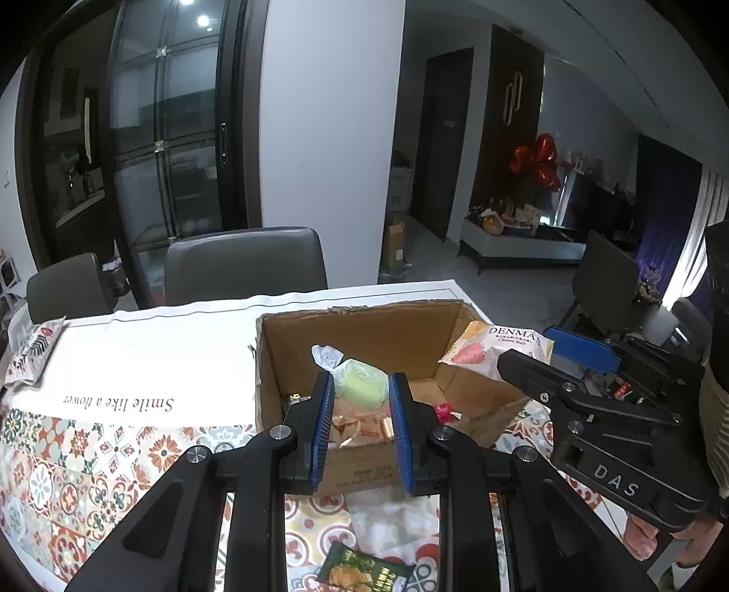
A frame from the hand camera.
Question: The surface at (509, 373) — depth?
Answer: roughly 5.1 inches

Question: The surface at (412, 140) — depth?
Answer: roughly 118.4 inches

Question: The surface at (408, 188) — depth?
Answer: roughly 129.4 inches

